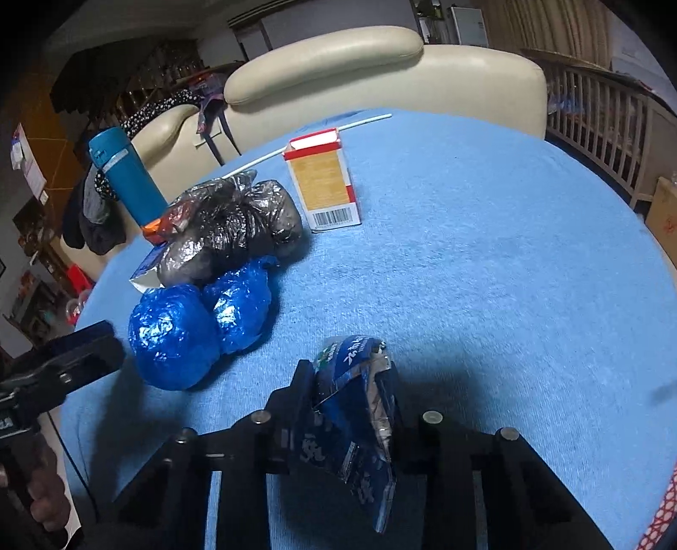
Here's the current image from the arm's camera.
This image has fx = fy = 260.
In the comparison between the spot at (528, 163) and the spot at (509, 412), the closer to the camera is the spot at (509, 412).
In camera coordinates, the spot at (172, 368) has a depth of 11.8 centimeters.
The vector from the spot at (509, 412) to the spot at (550, 282) has a length of 9.6 centimeters.
The spot at (528, 163) lies at a distance from the spot at (380, 421) of about 34.2 centimeters.
Straight-line distance, the spot at (172, 368) to the spot at (179, 129): 83.2 centimeters.
